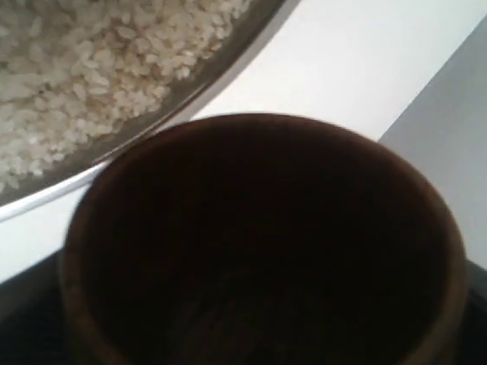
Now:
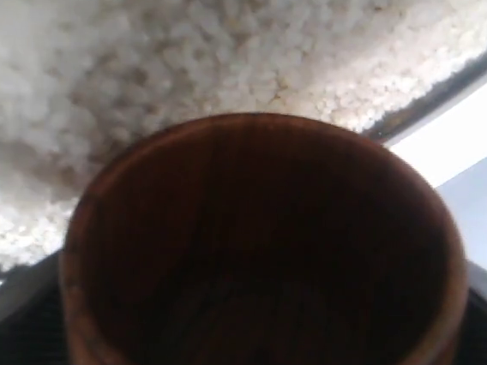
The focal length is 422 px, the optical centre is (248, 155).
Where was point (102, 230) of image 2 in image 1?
on the gripper
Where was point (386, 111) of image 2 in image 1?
out of view
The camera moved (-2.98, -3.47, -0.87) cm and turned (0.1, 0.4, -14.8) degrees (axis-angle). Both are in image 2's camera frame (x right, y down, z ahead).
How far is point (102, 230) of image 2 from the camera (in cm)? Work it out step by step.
Same point in image 1: it moves with the camera, so can't triangulate
Depth by eye: about 8.4 cm
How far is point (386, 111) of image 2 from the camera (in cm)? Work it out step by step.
Same point in image 1: out of view, so can't triangulate
Depth by eye: about 13.6 cm
